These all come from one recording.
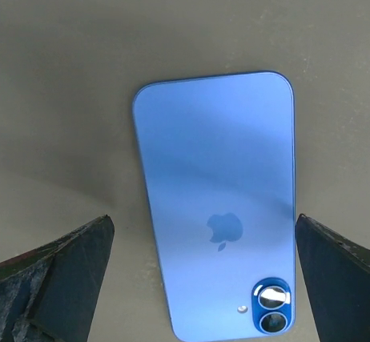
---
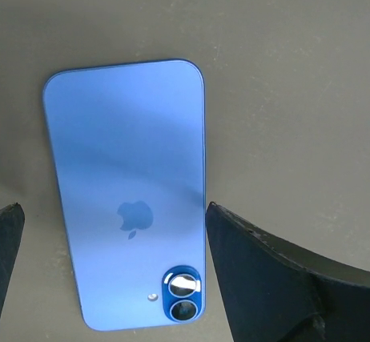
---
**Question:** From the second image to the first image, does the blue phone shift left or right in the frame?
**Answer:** right

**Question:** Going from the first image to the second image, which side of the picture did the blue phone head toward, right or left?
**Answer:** left

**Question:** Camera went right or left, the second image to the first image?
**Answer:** left

